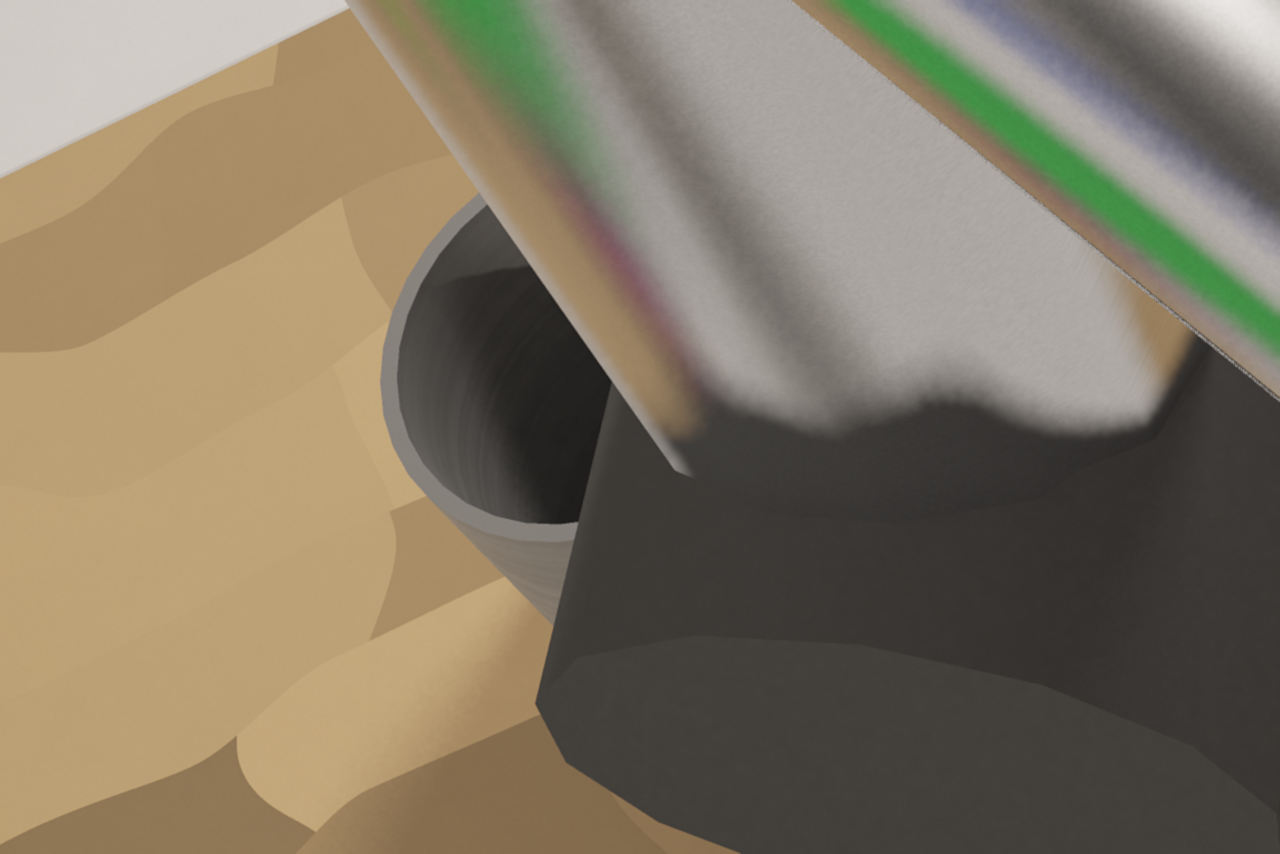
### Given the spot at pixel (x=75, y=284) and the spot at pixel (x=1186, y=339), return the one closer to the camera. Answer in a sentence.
Of the spot at pixel (x=75, y=284) and the spot at pixel (x=1186, y=339), the shallower in depth is the spot at pixel (x=1186, y=339).

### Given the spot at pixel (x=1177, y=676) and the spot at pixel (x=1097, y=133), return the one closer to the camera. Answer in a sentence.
Of the spot at pixel (x=1177, y=676) and the spot at pixel (x=1097, y=133), the shallower in depth is the spot at pixel (x=1097, y=133).

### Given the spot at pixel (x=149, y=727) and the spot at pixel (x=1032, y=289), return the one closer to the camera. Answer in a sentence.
Of the spot at pixel (x=149, y=727) and the spot at pixel (x=1032, y=289), the shallower in depth is the spot at pixel (x=1032, y=289).

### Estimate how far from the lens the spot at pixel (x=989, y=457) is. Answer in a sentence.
The distance between the lens and the spot at pixel (x=989, y=457) is 50.2 centimeters.

